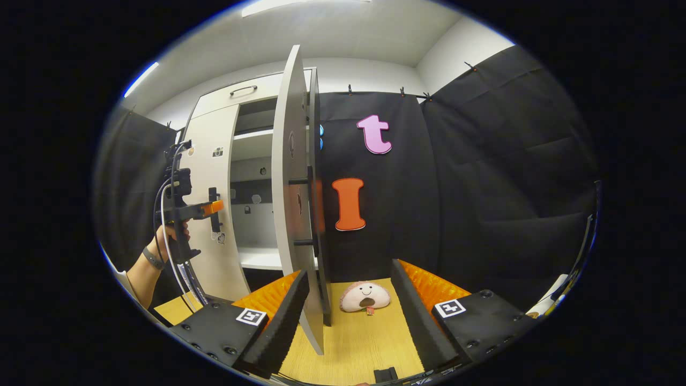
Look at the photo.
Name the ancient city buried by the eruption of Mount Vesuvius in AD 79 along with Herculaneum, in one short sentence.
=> Pompeii was buried along with Herculaneum.
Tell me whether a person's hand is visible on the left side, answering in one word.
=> Yes
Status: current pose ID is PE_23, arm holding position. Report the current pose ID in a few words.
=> PE_23
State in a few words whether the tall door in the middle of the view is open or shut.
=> Wide open
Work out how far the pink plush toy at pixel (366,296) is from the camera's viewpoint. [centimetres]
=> 55 centimeters.
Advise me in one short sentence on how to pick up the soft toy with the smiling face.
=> Close the gripper gently around its body so the soft toy isn't crushed.
